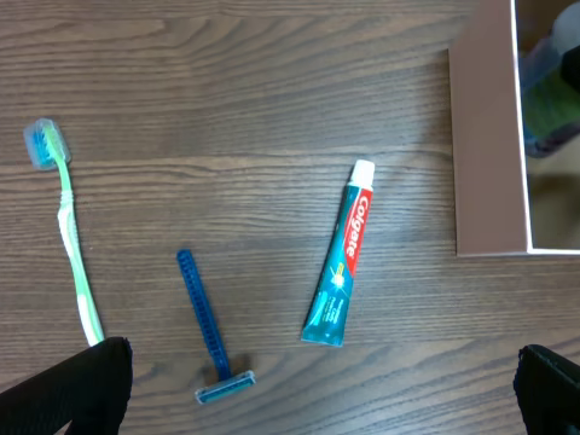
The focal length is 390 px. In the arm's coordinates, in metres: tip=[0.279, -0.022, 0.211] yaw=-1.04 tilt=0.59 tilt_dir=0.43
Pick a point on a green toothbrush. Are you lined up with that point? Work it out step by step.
Green toothbrush: at (47, 149)
Where the gripper would land: (305, 297)
Gap right in the image ≈ -0.202 m
Gap up in the image ≈ 0.113 m
Image right, in the arm's axes = (cos(yaw), sin(yaw)) = (cos(-1.04), sin(-1.04)) = (0.506, -0.862)
Image up, in the arm's axes = (-sin(yaw), cos(yaw)) = (0.862, 0.506)
Move = gap right * image right + gap up * image up = -0.202 * (0.506, -0.862) + 0.113 * (0.862, 0.506) = (-0.005, 0.231) m
Goal = tip + move = (0.279, -0.022) + (-0.005, 0.231) = (0.274, 0.209) m
Distance to move = sqrt((-0.005)^2 + 0.231^2) = 0.231 m
Lined up (within 0.02 m)? 0.231 >= 0.02, so no
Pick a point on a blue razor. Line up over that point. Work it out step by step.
Blue razor: at (232, 384)
Where the gripper would land: (305, 297)
Gap right in the image ≈ -0.053 m
Gap up in the image ≈ -0.063 m
Image right, in the arm's axes = (cos(yaw), sin(yaw)) = (cos(-1.04), sin(-1.04)) = (0.506, -0.862)
Image up, in the arm's axes = (-sin(yaw), cos(yaw)) = (0.862, 0.506)
Move = gap right * image right + gap up * image up = -0.053 * (0.506, -0.862) + (-0.063) * (0.862, 0.506) = (-0.081, 0.014) m
Goal = tip + move = (0.279, -0.022) + (-0.081, 0.014) = (0.198, -0.008) m
Distance to move = sqrt((-0.081)^2 + 0.014^2) = 0.082 m
Already lined up (within 0.02 m)? 0.082 >= 0.02, so no
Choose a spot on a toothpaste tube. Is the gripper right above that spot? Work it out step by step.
Toothpaste tube: at (326, 322)
Where the gripper would land: (305, 297)
Gap right in the image ≈ 0.016 m
Gap up in the image ≈ -0.018 m
Image right, in the arm's axes = (cos(yaw), sin(yaw)) = (cos(-1.04), sin(-1.04)) = (0.506, -0.862)
Image up, in the arm's axes = (-sin(yaw), cos(yaw)) = (0.862, 0.506)
Move = gap right * image right + gap up * image up = 0.016 * (0.506, -0.862) + (-0.018) * (0.862, 0.506) = (-0.007, -0.023) m
Goal = tip + move = (0.279, -0.022) + (-0.007, -0.023) = (0.272, -0.045) m
Distance to move = sqrt((-0.007)^2 + (-0.023)^2) = 0.024 m
Lined up (within 0.02 m)? 0.024 >= 0.02, so no
